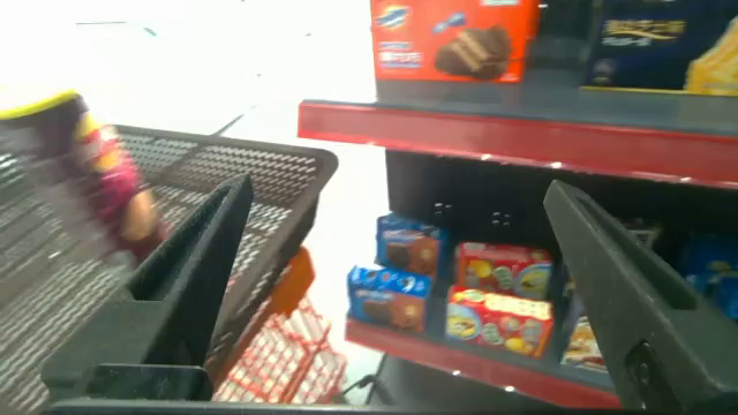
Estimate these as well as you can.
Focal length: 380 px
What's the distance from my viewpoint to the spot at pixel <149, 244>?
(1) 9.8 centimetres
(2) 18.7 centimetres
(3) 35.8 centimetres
3

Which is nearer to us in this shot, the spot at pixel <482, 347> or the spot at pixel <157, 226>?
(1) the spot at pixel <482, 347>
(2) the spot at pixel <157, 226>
2

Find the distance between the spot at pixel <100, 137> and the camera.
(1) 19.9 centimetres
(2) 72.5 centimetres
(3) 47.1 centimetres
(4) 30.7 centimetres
4

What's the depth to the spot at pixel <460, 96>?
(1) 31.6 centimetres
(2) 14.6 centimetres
1

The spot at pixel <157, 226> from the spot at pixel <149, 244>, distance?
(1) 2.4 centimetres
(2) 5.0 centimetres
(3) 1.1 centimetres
1

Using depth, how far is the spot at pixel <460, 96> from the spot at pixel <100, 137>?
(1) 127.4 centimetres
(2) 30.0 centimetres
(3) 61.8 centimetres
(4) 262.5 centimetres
2

